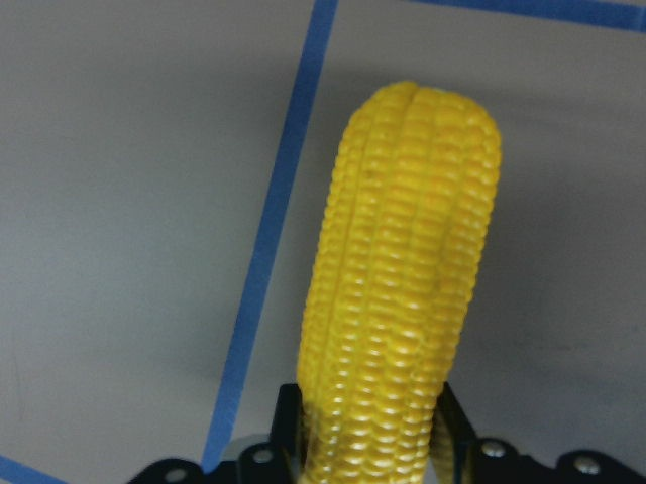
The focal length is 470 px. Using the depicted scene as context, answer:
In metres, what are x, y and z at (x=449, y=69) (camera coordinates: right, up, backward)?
(0.048, 0.067, -0.182)

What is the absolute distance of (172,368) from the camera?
7.71 inches

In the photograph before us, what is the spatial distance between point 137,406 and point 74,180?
0.340 ft

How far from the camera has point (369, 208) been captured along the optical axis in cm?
12.8

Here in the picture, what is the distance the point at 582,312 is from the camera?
0.553 ft

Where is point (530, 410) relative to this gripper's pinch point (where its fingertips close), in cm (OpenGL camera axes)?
(6.2, -0.3, -0.9)

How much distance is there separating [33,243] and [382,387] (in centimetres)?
17.5

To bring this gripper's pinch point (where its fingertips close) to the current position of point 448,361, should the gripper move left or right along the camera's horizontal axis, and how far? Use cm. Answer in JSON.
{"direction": "right", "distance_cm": 2.2}

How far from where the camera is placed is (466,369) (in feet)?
0.573

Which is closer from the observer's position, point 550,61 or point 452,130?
point 452,130

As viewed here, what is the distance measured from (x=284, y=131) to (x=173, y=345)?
0.331 ft

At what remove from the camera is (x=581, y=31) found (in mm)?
173

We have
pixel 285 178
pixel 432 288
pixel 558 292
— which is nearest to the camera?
pixel 432 288

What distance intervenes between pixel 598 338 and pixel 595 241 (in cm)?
3.5

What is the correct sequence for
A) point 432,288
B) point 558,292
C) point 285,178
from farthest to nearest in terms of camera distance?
point 285,178 > point 558,292 > point 432,288

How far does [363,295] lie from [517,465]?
0.177 ft

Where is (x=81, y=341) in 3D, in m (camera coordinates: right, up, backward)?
(-0.108, -0.044, -0.204)

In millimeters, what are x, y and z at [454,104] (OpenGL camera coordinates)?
(35, 38, -130)

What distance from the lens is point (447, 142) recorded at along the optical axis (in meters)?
0.126

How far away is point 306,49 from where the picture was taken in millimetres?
193

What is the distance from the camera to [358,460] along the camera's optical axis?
0.130m

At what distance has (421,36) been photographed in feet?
0.605

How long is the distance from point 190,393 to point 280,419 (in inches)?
3.15

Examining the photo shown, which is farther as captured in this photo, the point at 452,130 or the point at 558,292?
the point at 558,292

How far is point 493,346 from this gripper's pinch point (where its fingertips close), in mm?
55

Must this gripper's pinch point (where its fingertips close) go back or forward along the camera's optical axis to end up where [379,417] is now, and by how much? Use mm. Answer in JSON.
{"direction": "back", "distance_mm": 33}

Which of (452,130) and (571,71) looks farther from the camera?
(571,71)
